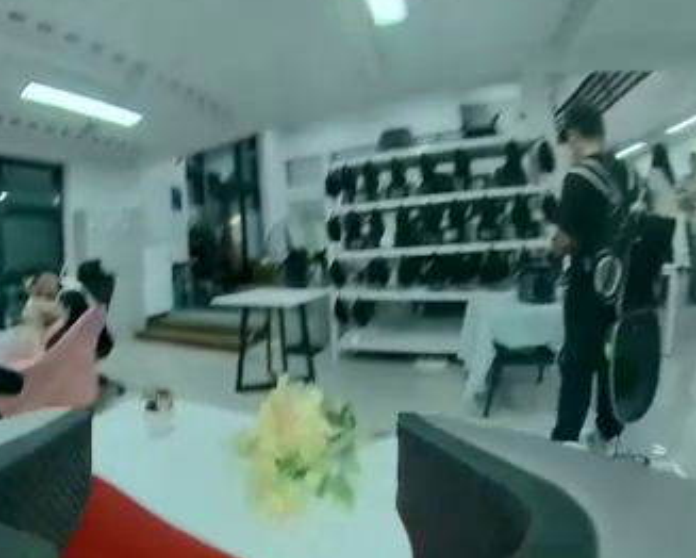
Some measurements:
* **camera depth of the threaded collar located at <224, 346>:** no threaded collar visible
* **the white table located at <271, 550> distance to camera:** 0.27m
